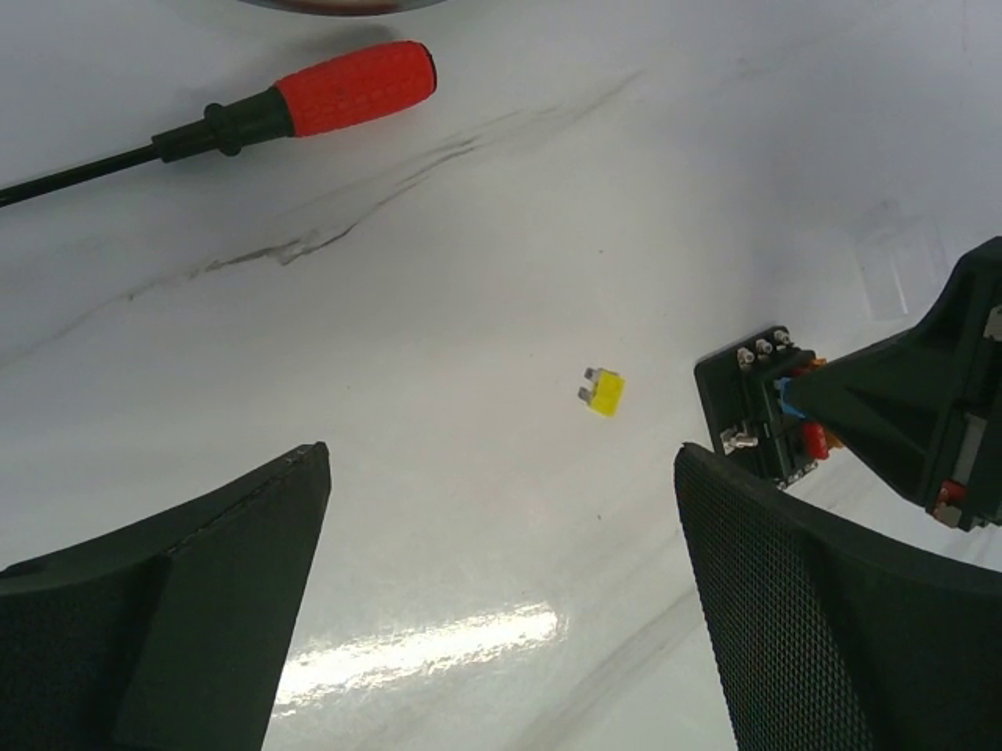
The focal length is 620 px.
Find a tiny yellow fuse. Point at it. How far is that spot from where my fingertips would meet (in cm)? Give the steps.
Where the fingertips would meet: at (474, 452), depth ≈ 15.0 cm
Tiny yellow fuse: at (603, 395), depth ≈ 27.9 cm
Forward = object depth - fingertip depth = 27.9 - 15.0 = 12.9 cm
Right of the fingertips ≈ 5.3 cm
Down from the fingertips ≈ -1.0 cm
Total distance = √(forward² + right² + down²) = √(12.9² + 5.3² + (-1.0)²) = 14.0 cm
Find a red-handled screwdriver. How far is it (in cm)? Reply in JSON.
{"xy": [367, 85], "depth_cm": 20.9}
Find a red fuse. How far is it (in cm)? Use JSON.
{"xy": [816, 445], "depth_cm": 31.3}
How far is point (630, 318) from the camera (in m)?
0.288
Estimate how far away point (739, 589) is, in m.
0.107
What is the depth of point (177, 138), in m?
0.191
